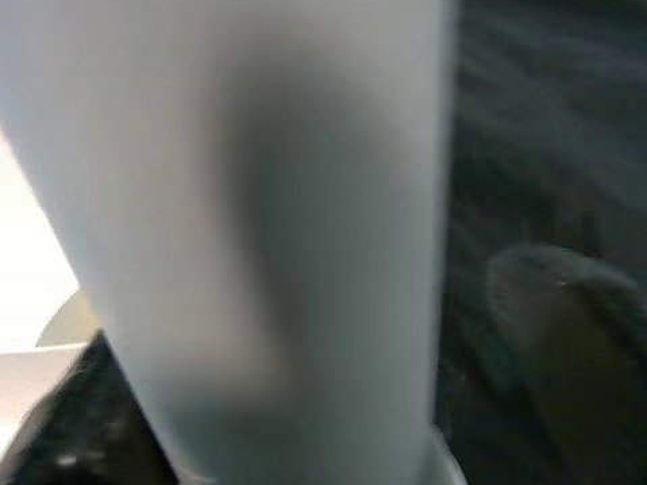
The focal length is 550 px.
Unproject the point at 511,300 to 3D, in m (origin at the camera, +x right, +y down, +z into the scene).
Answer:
(0.031, 0.009, 0.090)

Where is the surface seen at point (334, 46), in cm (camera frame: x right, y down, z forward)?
(0.1, -1.7, 4.8)

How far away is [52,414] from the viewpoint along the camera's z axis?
0.062 metres

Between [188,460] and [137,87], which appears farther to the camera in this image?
[188,460]

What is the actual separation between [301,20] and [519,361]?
0.215ft

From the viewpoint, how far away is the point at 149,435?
0.064 meters

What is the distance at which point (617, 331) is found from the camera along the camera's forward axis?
0.072 m

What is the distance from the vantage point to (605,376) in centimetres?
7.1

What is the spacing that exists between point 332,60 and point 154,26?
0.052 ft

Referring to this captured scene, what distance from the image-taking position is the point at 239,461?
2.50 inches

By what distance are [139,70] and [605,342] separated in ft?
0.213

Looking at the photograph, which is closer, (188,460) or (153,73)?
(153,73)

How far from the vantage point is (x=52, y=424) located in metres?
0.060

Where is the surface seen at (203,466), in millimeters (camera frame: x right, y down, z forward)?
(-14, 27, 66)

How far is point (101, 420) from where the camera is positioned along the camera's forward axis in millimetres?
61

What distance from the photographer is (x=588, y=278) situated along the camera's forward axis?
79mm

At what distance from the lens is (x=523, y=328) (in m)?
0.087

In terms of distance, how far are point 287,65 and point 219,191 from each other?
1.4 centimetres

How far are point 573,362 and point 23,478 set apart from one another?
0.226 ft
